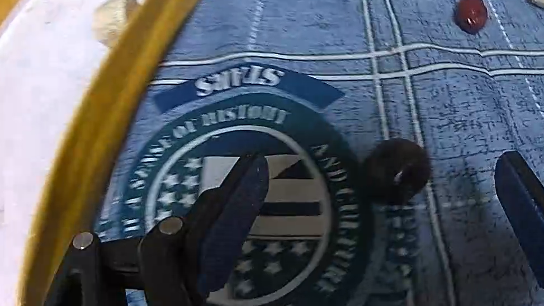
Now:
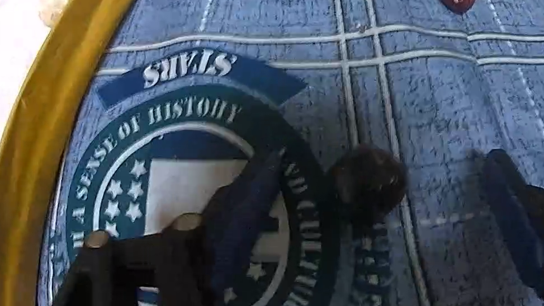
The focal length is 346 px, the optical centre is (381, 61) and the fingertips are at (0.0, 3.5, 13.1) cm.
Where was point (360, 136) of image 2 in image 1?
[391, 134]
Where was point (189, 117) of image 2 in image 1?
[242, 120]
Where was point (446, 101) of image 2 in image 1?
[462, 105]
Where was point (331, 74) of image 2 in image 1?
[365, 85]
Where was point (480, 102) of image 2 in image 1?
[492, 106]
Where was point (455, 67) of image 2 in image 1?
[470, 77]
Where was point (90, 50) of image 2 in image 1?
[145, 63]
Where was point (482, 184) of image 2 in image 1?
[495, 173]
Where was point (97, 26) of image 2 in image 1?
[151, 43]
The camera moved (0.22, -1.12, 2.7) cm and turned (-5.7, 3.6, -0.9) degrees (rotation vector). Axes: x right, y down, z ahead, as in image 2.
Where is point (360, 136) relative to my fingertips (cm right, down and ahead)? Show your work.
In image 1: (391, 134)
Lens distortion: small
Corrected for the turn = (391, 134) rotated by (5.7, -3.6, 0.9) degrees = (368, 99)
Shift in y = 99 - 136 = -37 px
Pixels from centre = 99 - 61 = 38 px
Depth = (focal length * move down - pixels from centre * move ahead) / shift = (346 * (-1.12) - 38 * 2.7) / (-37) = (-387.52 - 102.6) / (-37) = -490.12 / (-37) = 13.2 cm
Right of the camera = (x - centre x) * depth / focal length = (360 - 381) * 13.2 / 346 = -0.8 cm
Down from the camera = (y - centre y) * depth / focal length = (136 - 61) * 13.2 / 346 = 2.9 cm
Offset = (right, down, depth) - fingertips = (-0.8, 2.9, 13.2) - (0.0, 3.5, 13.1) = (-0.8, -0.6, 0.1) cm
Would closing now pinch that exact spot? yes
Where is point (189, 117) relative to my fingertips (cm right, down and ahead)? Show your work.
In image 1: (242, 120)
Lens distortion: too large to triangulate
Depth: about 12.5 cm
Right of the camera: about -7.9 cm
Down from the camera: about 2.3 cm
Offset = (right, down, depth) - fingertips = (-7.9, 2.3, 12.5) - (0.0, 3.5, 13.1) = (-7.9, -1.2, -0.6) cm
Would closing now pinch that exact spot? no
